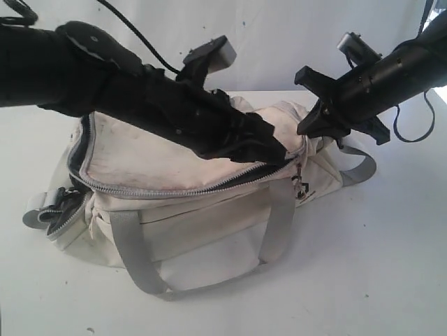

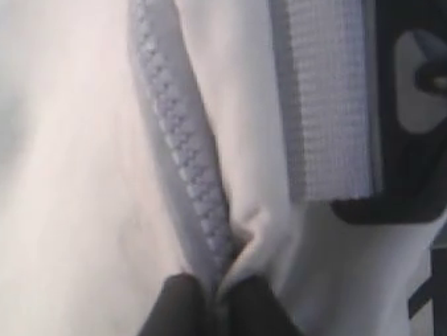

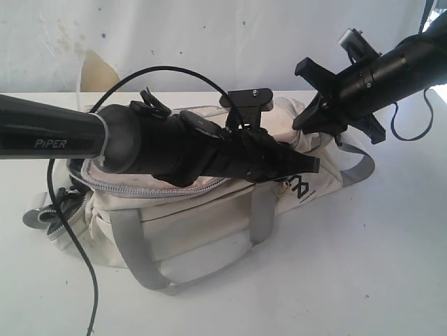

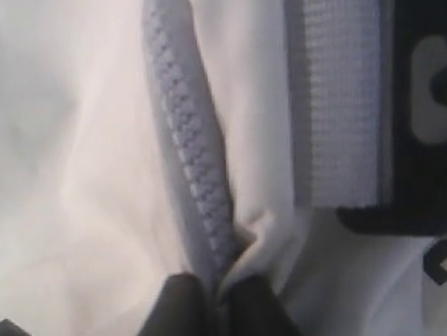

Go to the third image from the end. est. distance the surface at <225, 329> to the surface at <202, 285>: 0.013 m
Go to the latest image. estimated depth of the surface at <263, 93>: 0.117 m
